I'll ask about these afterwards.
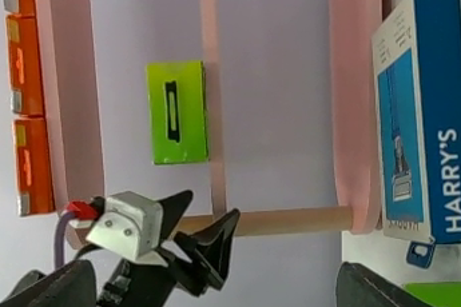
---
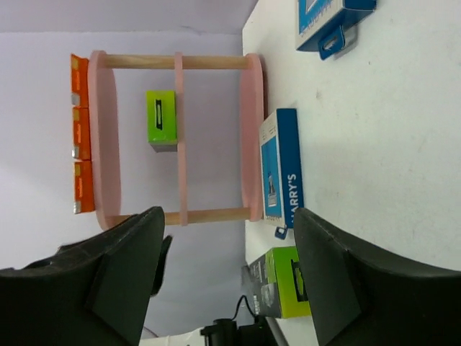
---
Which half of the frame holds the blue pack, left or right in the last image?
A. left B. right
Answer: B. right
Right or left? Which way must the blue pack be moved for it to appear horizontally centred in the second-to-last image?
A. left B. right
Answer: A. left
